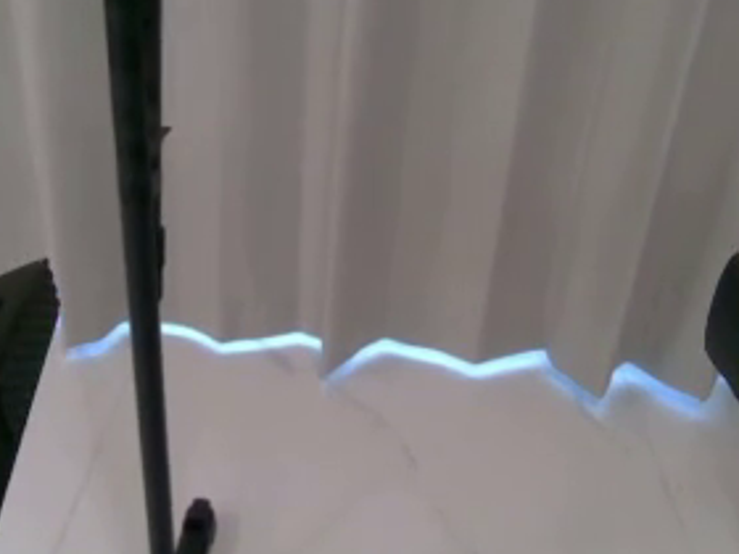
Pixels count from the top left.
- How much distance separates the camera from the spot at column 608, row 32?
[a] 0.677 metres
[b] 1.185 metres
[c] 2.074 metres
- [b]
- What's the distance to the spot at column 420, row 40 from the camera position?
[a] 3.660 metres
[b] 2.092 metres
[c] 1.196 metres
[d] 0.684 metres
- [c]
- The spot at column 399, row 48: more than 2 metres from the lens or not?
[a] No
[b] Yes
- [a]
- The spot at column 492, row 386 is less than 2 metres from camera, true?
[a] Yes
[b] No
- [a]
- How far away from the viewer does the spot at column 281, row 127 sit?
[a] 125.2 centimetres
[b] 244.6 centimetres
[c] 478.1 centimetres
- [a]
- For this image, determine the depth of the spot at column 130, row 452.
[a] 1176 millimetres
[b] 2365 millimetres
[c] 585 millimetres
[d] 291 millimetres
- [a]
